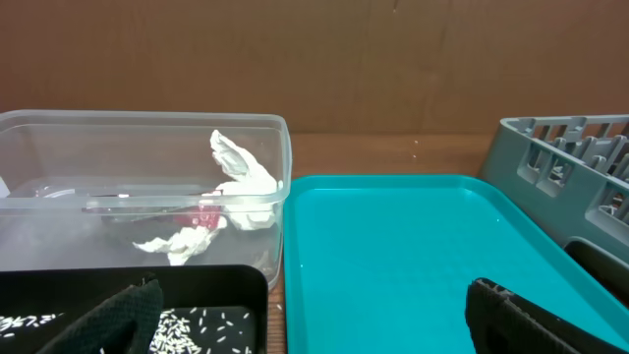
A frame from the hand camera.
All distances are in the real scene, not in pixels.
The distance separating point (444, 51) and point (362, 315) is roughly 499 millimetres.
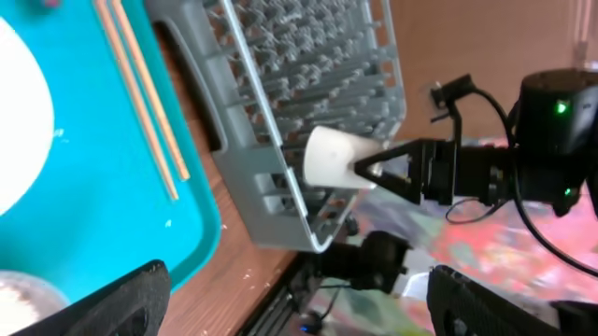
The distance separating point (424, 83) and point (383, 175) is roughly 601 millimetres.
